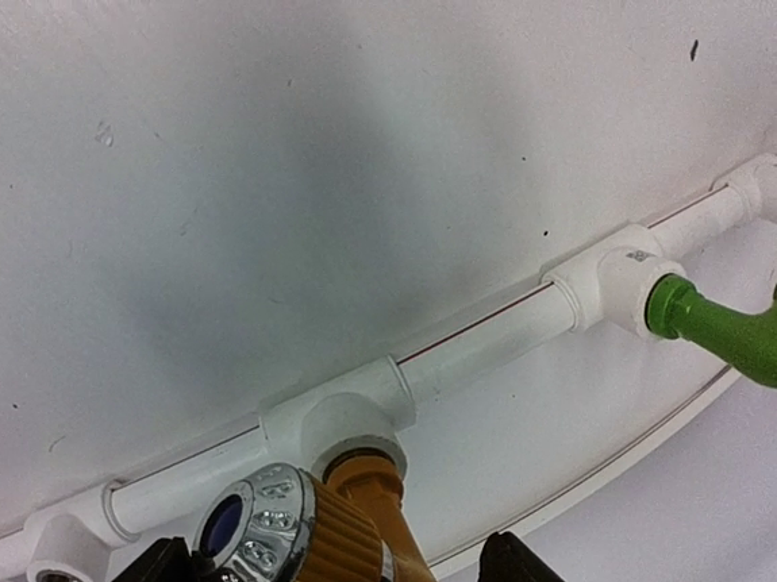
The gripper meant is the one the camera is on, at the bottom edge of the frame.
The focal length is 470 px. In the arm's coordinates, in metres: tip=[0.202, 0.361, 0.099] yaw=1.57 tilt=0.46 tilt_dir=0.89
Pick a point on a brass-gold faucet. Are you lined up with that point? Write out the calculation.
Brass-gold faucet: at (379, 540)
Where the gripper would land: (345, 557)
Error right in the image: about 0.009 m
Error up in the image: about 0.000 m
Image right, in the arm's axes = (cos(yaw), sin(yaw)) = (cos(1.57), sin(1.57)) = (0.001, 1.000)
Image up, in the arm's axes = (-sin(yaw), cos(yaw)) = (-1.000, 0.001)
Move = error right * image right + error up * image up = 0.009 * (0.001, 1.000) + 0.000 * (-1.000, 0.001) = (0.000, 0.009) m
Target = tip + move = (0.202, 0.361) + (0.000, 0.009) = (0.202, 0.370) m
Length of the move = sqrt(0.000^2 + 0.009^2) = 0.009 m
Lined up (within 0.02 m)? 0.009 < 0.02, so yes
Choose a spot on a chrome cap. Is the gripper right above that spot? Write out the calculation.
Chrome cap: at (250, 534)
Where the gripper would land: (345, 557)
Error right in the image: about -0.018 m
Error up in the image: about 0.013 m
Image right, in the arm's axes = (cos(yaw), sin(yaw)) = (cos(1.57), sin(1.57)) = (0.001, 1.000)
Image up, in the arm's axes = (-sin(yaw), cos(yaw)) = (-1.000, 0.001)
Move = error right * image right + error up * image up = -0.018 * (0.001, 1.000) + 0.013 * (-1.000, 0.001) = (-0.013, -0.018) m
Target = tip + move = (0.202, 0.361) + (-0.013, -0.018) = (0.189, 0.343) m
Length of the move = sqrt((-0.013)^2 + (-0.018)^2) = 0.022 m
Lined up (within 0.02 m)? 0.022 >= 0.02, so no
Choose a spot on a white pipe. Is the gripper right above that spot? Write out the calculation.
White pipe: at (480, 346)
Where the gripper would land: (345, 557)
Error right in the image: about 0.098 m
Error up in the image: about -0.043 m, after correcting for the viewing angle (in raw pixels, the point is above the landing spot)
Image right, in the arm's axes = (cos(yaw), sin(yaw)) = (cos(1.57), sin(1.57)) = (0.001, 1.000)
Image up, in the arm's axes = (-sin(yaw), cos(yaw)) = (-1.000, 0.001)
Move = error right * image right + error up * image up = 0.098 * (0.001, 1.000) + (-0.043) * (-1.000, 0.001) = (0.043, 0.098) m
Target = tip + move = (0.202, 0.361) + (0.043, 0.098) = (0.245, 0.459) m
Length of the move = sqrt(0.043^2 + 0.098^2) = 0.107 m
Lined up (within 0.02 m)? 0.107 >= 0.02, so no
